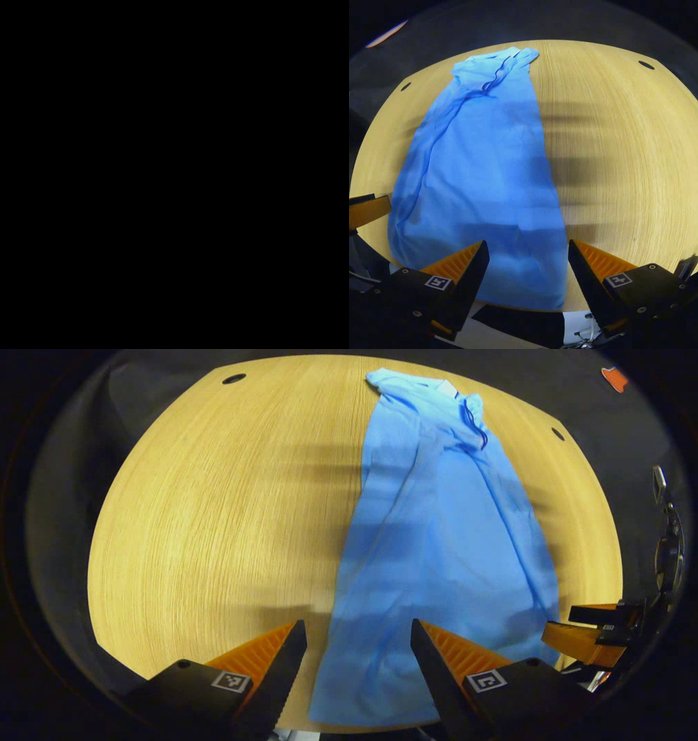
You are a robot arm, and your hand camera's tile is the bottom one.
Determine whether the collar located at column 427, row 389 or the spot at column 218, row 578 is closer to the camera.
The spot at column 218, row 578.

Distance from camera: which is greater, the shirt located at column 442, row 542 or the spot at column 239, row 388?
The spot at column 239, row 388.

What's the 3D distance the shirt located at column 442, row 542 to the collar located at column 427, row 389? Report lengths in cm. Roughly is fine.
~34 centimetres.

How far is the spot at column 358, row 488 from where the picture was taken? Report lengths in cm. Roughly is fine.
~22 centimetres.

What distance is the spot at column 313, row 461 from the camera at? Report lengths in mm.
~230 millimetres.

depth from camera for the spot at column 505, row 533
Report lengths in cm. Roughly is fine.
~21 centimetres.

